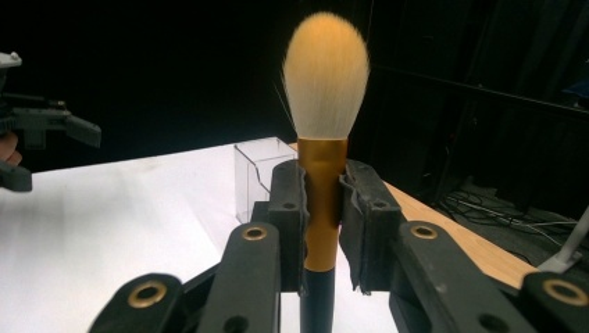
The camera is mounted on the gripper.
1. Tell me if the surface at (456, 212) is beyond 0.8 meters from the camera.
Yes.
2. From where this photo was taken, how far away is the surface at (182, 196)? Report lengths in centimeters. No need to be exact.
Somewhere near 43 centimeters.
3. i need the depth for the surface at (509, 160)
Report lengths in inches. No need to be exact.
Close to 71 inches.
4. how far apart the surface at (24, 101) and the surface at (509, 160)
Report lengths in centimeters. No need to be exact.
It's about 216 centimeters.
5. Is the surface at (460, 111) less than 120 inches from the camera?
Yes.
